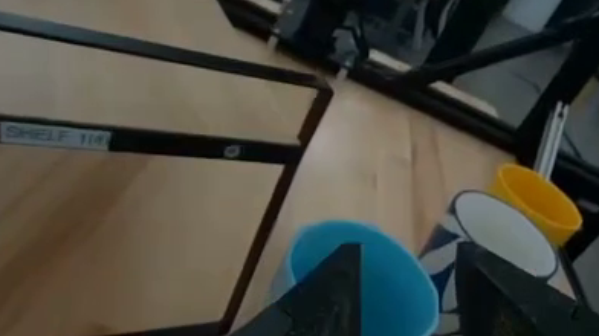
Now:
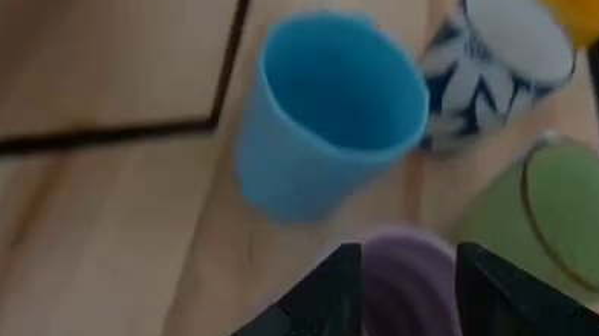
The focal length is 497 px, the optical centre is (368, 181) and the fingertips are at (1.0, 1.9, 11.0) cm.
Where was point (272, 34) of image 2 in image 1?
[298, 237]
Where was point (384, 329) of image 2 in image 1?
out of view
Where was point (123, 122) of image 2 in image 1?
[138, 329]
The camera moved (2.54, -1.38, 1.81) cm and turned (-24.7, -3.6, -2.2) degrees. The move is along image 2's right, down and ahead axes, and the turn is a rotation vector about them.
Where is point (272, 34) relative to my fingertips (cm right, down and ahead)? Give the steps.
Match in image 1: (298, 237)
Lens distortion: small
Corrected for the turn = (298, 237) rotated by (24.7, 3.6, 2.2) degrees = (330, 15)
Disparity in x = 330 - 272 = 58 px
Pixels from centre = 330 - 368 = -38 px
Depth = (focal length · move right - pixels from centre · move ahead) / disparity = (497 · 2.54 - (-38) · 1.81) / 58 = (1262.38 - (-68.78)) / 58 = 1331.16 / 58 = 23.0 cm
Right of the camera = (x - centre x) · depth / focal length = (272 - 368) · 23.0 / 497 = -4.4 cm
Down from the camera = (y - centre y) · depth / focal length = (34 - 181) · 23.0 / 497 = -6.8 cm
From the fingertips = (right, down, depth) - fingertips = (-4.4, -6.8, 23.0) - (1.0, 1.9, 11.0) = (-5.4, -8.7, 12.0) cm
Between the fingers? no
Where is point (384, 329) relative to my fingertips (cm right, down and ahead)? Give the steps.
Match in image 1: out of view, so can't triangulate
Depth by eye ≈ 25.6 cm
Right of the camera = (x - centre x) · depth / focal length = (384 - 368) · 25.6 / 497 = 0.8 cm
Down from the camera = (y - centre y) · depth / focal length = (329 - 181) · 25.6 / 497 = 7.6 cm
From the fingertips = (right, down, depth) - fingertips = (0.8, 7.6, 25.6) - (1.0, 1.9, 11.0) = (-0.2, 5.7, 14.6) cm
Between the fingers? no
